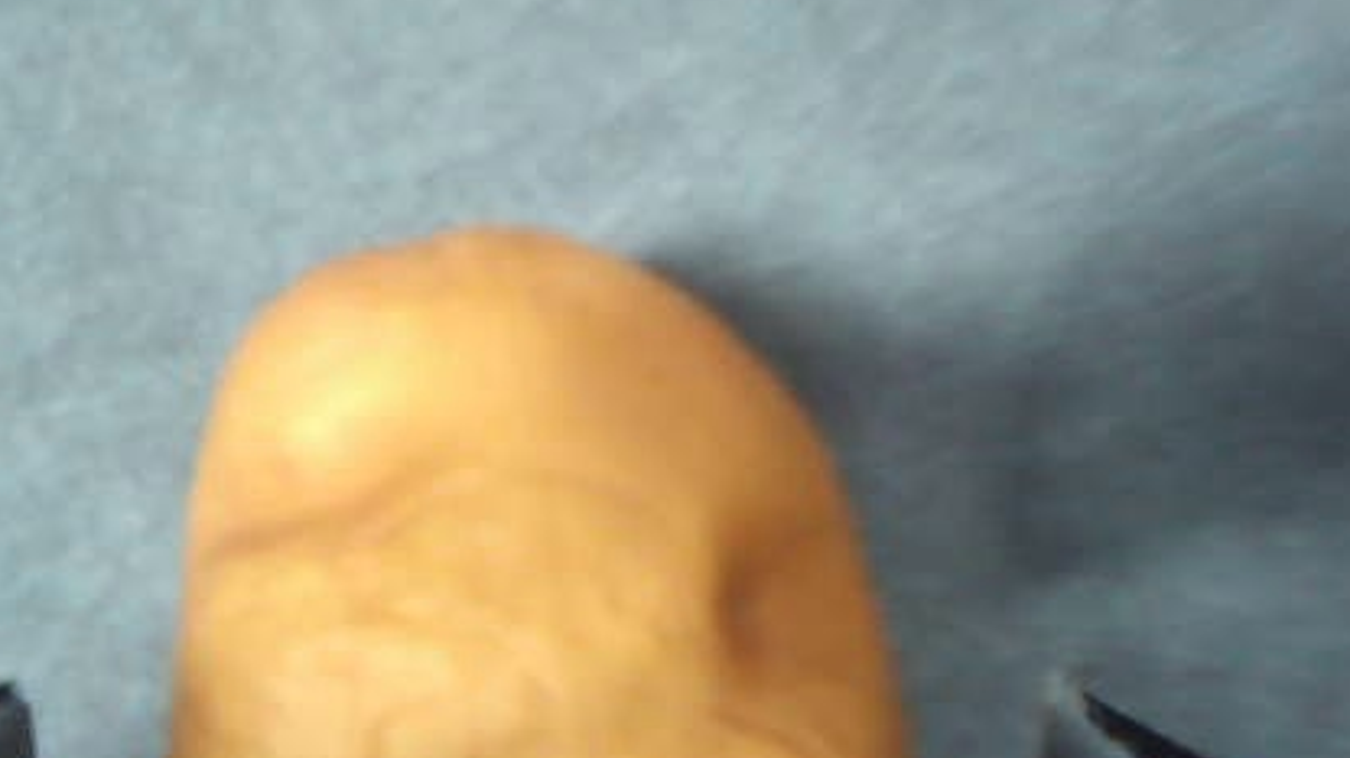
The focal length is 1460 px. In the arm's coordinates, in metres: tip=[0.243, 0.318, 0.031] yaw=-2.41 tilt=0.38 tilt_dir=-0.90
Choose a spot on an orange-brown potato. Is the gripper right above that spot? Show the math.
Orange-brown potato: at (538, 704)
Where the gripper would land: (561, 720)
Offset right in the picture ≈ -0.003 m
Offset up in the picture ≈ 0.008 m
Picture right, in the arm's axes = (cos(yaw), sin(yaw)) = (cos(-2.41), sin(-2.41)) = (-0.744, -0.668)
Picture up, in the arm's axes = (-sin(yaw), cos(yaw)) = (0.668, -0.744)
Move = offset right × picture right + offset up × picture up = -0.003 × (-0.744, -0.668) + 0.008 × (0.668, -0.744) = (0.008, -0.004) m
New position = tip + move = (0.243, 0.318) + (0.008, -0.004) = (0.251, 0.314) m
Length of the move = √(0.008² + (-0.004)²) = 0.009 m
Lined up (within 0.02 m)? 0.009 < 0.02, so yes
